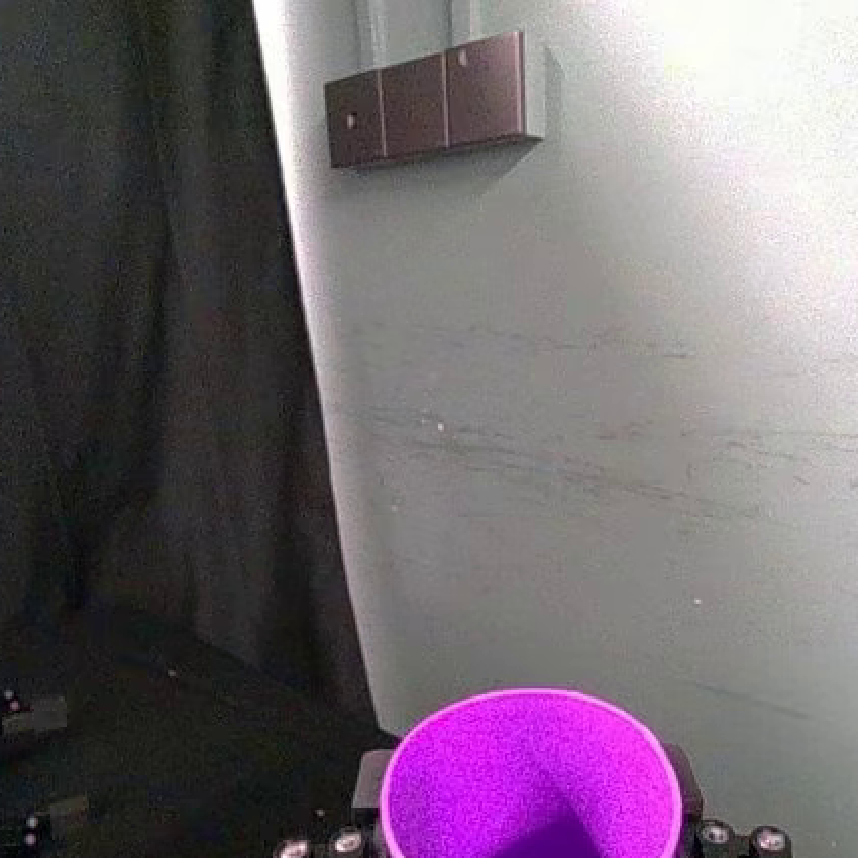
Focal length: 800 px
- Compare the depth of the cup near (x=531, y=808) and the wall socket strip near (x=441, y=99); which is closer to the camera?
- The cup
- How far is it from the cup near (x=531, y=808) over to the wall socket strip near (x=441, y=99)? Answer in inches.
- 29.9 inches
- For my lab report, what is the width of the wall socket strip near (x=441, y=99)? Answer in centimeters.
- 9.2 centimeters
